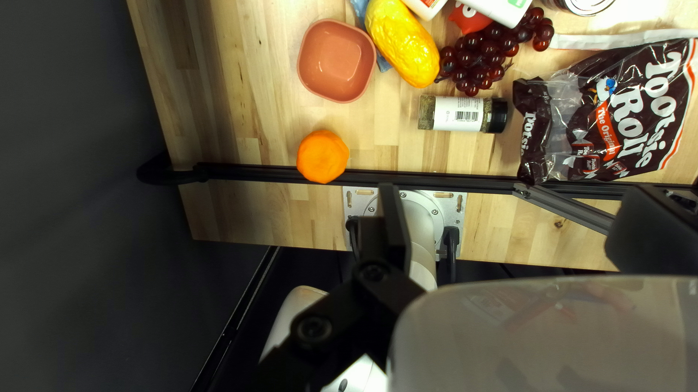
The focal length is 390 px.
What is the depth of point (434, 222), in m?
0.582
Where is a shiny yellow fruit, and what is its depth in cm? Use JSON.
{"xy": [403, 41], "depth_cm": 43.7}
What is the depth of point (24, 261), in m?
0.435
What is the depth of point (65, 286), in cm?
48.6
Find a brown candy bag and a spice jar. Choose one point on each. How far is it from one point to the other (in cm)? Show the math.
Brown candy bag: pixel (604, 112), depth ≈ 44.6 cm
Spice jar: pixel (449, 113), depth ≈ 47.3 cm
Difference in the image plane ≈ 17.2 cm
Depth difference = 47.3 - 44.6 = 2.7 cm
Straight-line distance = √(difference in the image plane² + depth difference²) = √(17.2² + 2.7²) = 17.4 cm
